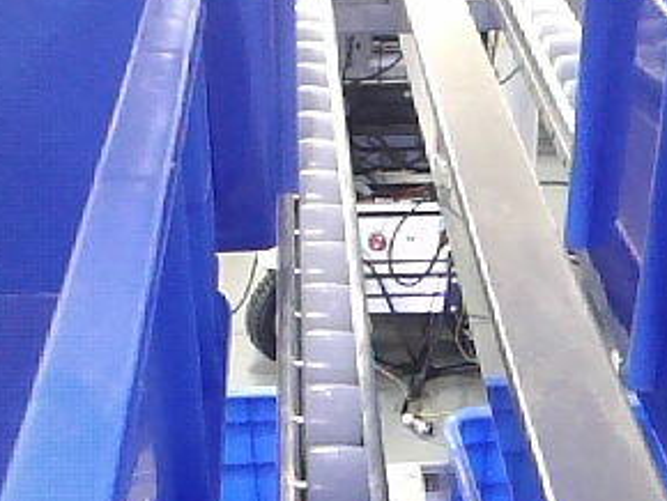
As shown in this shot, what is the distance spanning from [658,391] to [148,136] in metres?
0.23

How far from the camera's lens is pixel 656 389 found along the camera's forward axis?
0.40 metres

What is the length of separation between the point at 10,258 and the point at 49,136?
0.188ft

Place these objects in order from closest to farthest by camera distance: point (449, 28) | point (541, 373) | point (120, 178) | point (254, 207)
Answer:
point (120, 178)
point (541, 373)
point (254, 207)
point (449, 28)

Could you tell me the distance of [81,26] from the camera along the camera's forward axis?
1.347 feet

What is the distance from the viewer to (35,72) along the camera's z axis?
418 mm

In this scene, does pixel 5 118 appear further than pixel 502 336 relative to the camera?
Yes

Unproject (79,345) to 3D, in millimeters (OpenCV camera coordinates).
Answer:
(-41, 16, 186)

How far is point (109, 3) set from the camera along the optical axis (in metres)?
0.41

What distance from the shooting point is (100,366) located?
0.592 ft

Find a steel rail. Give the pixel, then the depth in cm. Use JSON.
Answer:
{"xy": [539, 398], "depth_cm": 32.5}

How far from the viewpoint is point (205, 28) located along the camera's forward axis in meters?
0.45

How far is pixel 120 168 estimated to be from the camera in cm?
24.2

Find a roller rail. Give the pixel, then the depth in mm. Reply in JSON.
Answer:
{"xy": [323, 260], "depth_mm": 530}

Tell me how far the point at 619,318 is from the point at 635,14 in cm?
12.2

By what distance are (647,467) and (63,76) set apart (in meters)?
0.25

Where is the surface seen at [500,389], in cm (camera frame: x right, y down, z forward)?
(5.3, 4.5, 36.1)

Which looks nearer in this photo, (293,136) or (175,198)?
(175,198)

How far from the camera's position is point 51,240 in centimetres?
45.5
